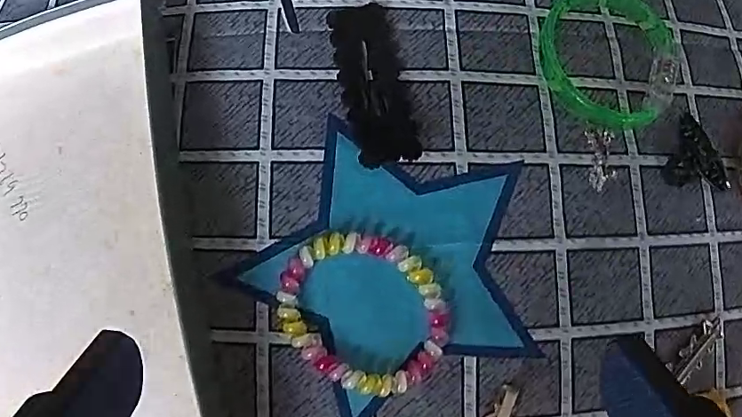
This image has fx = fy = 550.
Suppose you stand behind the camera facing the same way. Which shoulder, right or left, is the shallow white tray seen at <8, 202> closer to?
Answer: left
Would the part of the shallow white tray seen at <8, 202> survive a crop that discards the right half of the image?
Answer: yes
